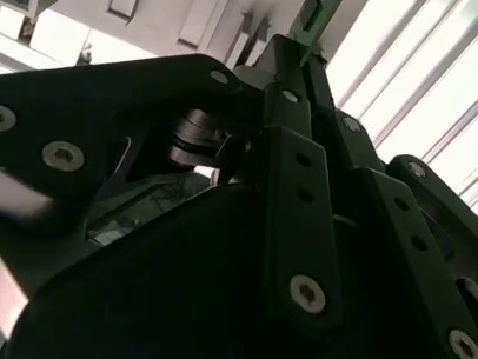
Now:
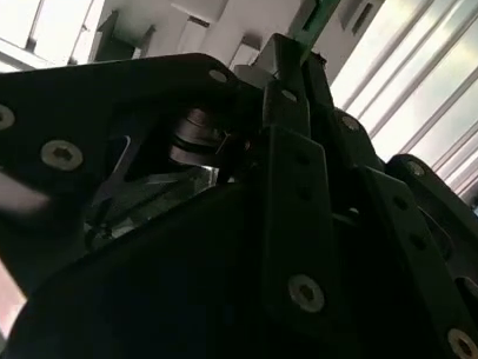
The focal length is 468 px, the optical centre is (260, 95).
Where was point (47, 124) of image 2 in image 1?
on the gripper
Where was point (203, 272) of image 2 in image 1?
on the gripper
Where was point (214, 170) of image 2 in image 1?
moved
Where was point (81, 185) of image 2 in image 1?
on the gripper
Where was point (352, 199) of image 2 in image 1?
on the gripper
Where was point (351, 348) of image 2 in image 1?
on the gripper
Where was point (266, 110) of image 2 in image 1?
on the gripper
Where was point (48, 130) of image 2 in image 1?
on the gripper
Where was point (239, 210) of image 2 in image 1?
on the gripper
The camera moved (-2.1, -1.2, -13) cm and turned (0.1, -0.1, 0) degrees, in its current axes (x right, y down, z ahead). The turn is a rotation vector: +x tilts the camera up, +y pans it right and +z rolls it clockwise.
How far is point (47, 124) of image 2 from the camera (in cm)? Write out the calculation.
Match in image 1: it moves with the camera, so can't triangulate
Estimated depth ~ 7.5 cm
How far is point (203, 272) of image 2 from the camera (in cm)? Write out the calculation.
Match in image 1: it moves with the camera, so can't triangulate
Estimated depth ~ 6.7 cm
